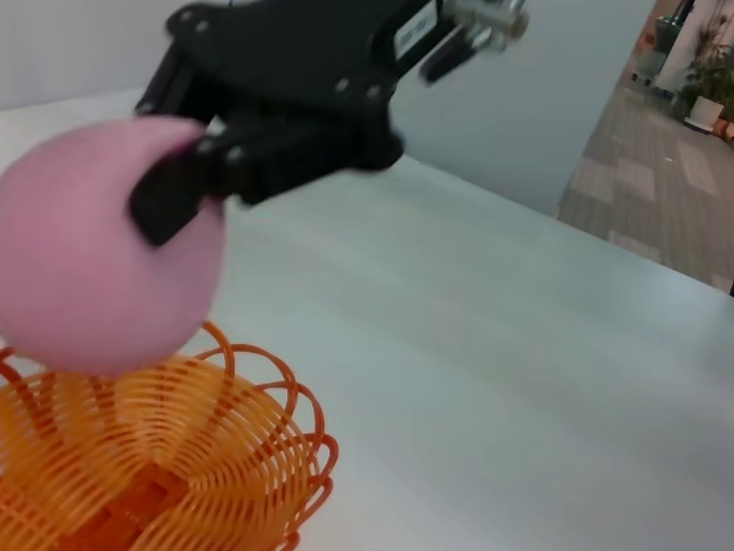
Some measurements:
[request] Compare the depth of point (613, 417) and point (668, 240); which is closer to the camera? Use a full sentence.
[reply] When point (613, 417) and point (668, 240) are compared by distance to the camera, the closer is point (613, 417).
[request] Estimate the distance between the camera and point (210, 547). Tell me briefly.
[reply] Point (210, 547) lies at roughly 0.276 metres from the camera.
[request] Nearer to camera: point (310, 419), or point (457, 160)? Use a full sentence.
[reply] Comparing point (310, 419) with point (457, 160), the nearer to the camera is point (310, 419).
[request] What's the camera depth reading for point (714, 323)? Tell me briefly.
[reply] Along the camera's viewing axis, point (714, 323) is 0.679 metres out.
